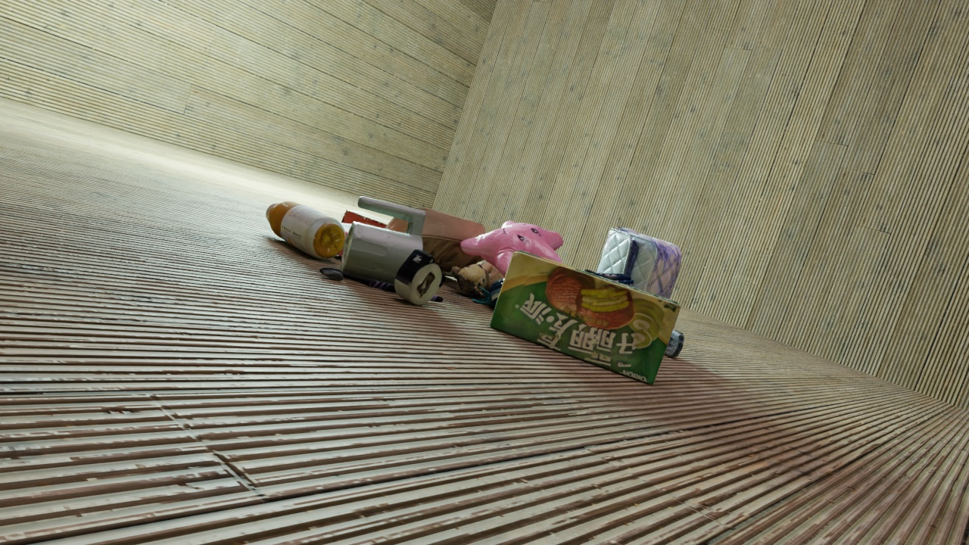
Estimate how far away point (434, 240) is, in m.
1.244
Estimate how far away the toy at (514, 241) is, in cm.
124.3
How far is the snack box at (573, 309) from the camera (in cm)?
96.1
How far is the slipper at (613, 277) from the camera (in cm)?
108.6
